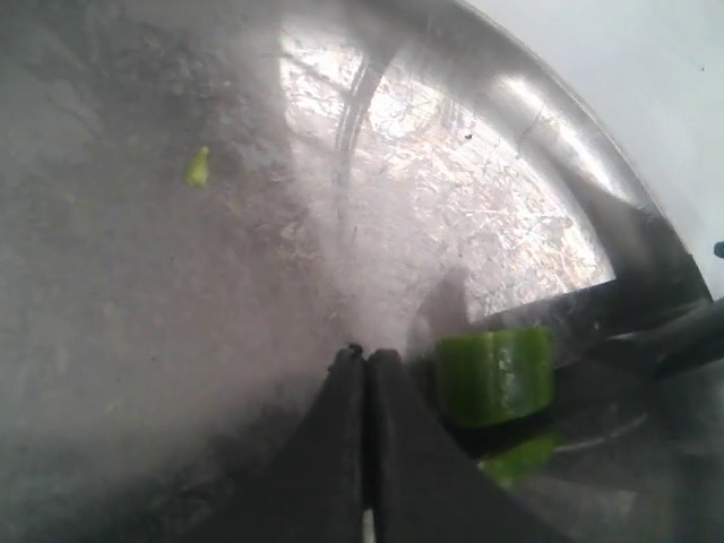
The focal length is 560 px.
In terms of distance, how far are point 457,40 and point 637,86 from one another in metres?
0.102

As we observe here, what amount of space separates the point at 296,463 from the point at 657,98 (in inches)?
9.17

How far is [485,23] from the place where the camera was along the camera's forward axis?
18.9 cm

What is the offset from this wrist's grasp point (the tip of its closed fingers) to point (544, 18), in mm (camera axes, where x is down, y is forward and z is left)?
(-120, 98, -70)

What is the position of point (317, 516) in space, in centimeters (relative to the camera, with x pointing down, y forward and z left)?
(3.0, 6.3, 0.5)

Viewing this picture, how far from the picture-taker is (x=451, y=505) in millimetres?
66

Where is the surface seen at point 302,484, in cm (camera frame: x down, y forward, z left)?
(3.0, 7.1, 0.7)

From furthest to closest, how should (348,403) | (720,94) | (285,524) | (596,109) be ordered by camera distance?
(720,94), (596,109), (348,403), (285,524)

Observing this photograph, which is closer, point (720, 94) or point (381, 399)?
point (381, 399)

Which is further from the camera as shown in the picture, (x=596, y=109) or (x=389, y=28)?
(x=596, y=109)

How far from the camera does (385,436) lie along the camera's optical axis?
0.083m

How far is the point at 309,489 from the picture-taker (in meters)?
0.070

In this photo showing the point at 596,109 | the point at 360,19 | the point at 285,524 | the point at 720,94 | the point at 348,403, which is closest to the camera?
the point at 285,524

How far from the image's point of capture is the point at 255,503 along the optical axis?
0.217ft

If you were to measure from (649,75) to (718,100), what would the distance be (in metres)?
0.052

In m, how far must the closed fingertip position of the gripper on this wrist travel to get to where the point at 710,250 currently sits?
0.168

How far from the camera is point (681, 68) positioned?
0.262m

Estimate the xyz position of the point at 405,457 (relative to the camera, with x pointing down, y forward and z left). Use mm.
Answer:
(29, 77, -6)

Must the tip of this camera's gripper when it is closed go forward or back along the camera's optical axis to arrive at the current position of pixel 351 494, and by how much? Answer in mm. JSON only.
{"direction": "back", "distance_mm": 51}

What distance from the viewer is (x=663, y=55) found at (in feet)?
0.843

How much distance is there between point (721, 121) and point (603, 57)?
0.078m

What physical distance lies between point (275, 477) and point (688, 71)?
0.277 m

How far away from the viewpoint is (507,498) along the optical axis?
68 mm

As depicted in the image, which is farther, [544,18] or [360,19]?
[544,18]

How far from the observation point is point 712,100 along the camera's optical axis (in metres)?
0.266
